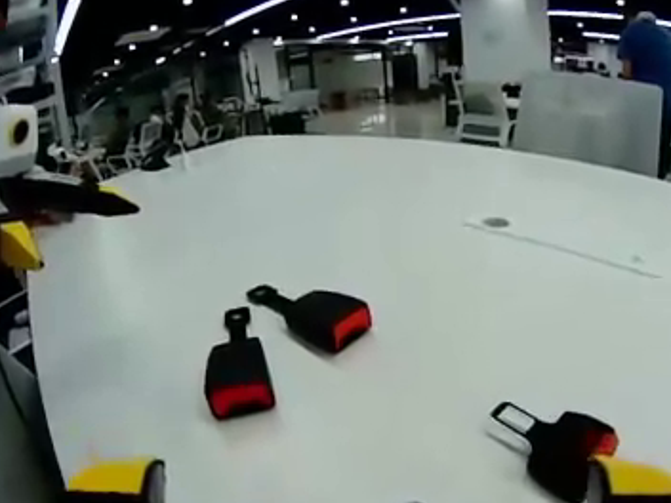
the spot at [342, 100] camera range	617.3 cm
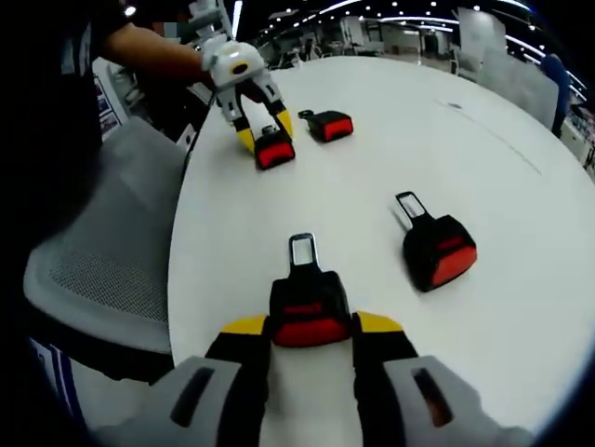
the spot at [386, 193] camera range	18.0 cm
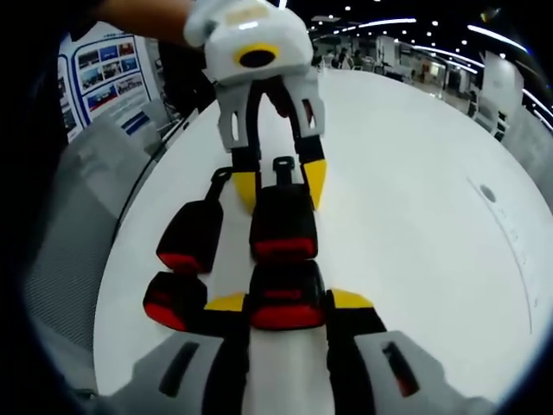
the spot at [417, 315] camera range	9.3 cm
